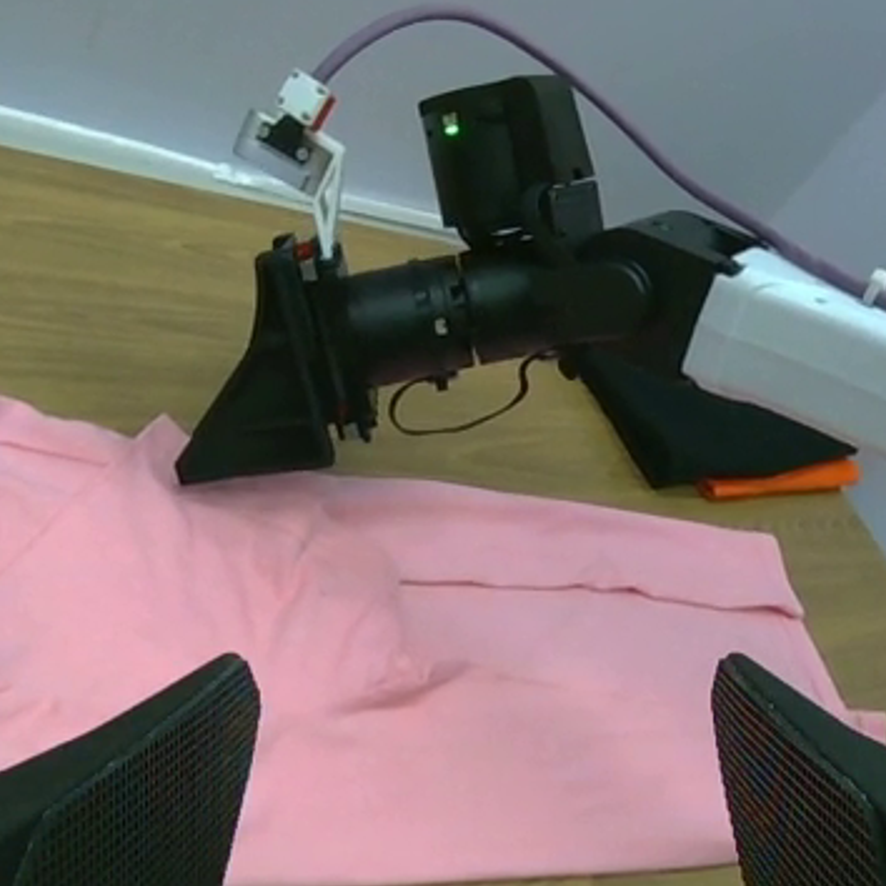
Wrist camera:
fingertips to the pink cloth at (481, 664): 0.399 m
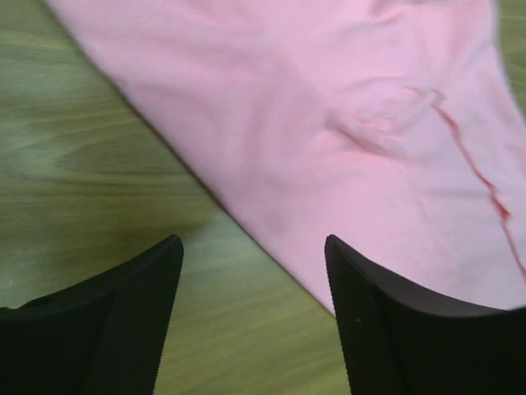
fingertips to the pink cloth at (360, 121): 0.113 m
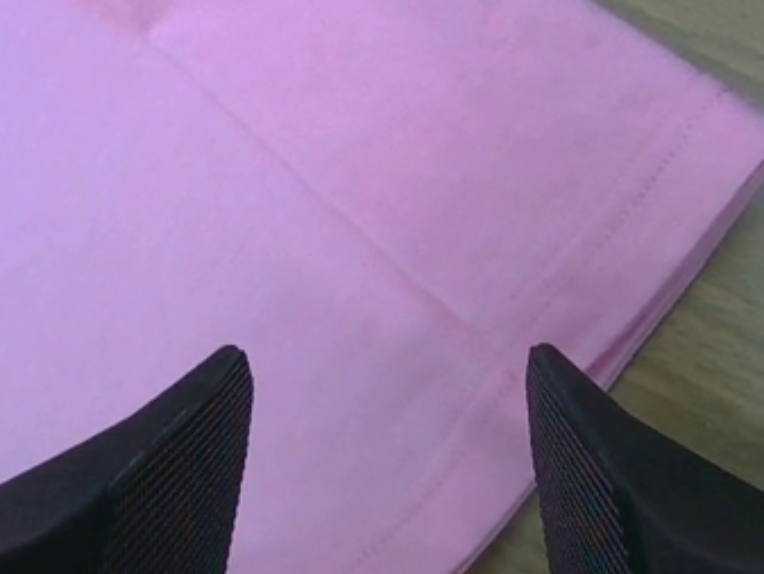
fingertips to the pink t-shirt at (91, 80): 0.150 m
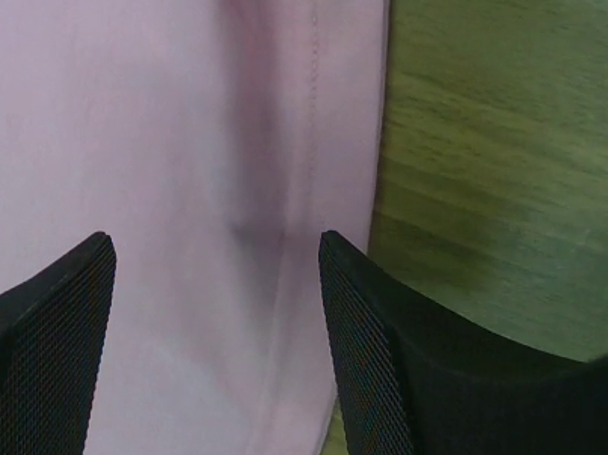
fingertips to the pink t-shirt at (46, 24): 0.092 m
